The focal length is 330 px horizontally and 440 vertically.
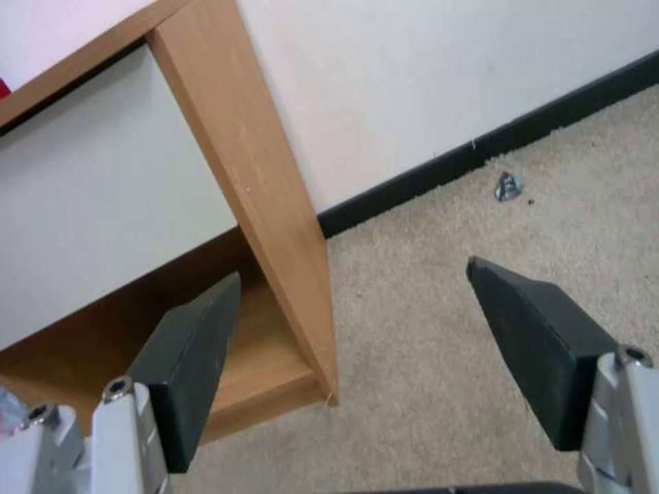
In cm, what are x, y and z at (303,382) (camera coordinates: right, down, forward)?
(-4.0, 14.7, 48.9)

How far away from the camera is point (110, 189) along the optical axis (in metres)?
0.324

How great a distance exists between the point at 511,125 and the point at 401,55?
0.264m

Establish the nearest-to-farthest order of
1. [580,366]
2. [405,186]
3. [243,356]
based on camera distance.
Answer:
[580,366], [243,356], [405,186]

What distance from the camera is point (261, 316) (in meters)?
0.581

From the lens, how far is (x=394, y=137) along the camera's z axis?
674 millimetres

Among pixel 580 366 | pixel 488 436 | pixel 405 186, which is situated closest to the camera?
pixel 580 366

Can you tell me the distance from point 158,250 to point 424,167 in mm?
535

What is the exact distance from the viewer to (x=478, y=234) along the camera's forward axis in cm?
61.0

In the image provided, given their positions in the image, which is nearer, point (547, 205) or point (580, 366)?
point (580, 366)

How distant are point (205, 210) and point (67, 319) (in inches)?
14.31

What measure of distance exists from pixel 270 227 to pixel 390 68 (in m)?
0.354

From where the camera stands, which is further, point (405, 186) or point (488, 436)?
point (405, 186)

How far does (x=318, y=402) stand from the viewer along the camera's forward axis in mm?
527

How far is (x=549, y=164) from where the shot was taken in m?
0.643

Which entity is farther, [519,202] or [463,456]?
[519,202]

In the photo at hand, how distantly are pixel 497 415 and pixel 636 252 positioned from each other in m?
0.282

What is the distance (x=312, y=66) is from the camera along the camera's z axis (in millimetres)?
599

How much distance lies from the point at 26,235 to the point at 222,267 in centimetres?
39.5

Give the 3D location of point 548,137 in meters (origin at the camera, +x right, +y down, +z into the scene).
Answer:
(0.453, -0.174, 0.685)

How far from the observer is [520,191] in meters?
0.632

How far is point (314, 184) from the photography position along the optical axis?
70.8 cm

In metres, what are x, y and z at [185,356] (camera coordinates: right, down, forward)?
(-0.041, 0.023, 0.094)
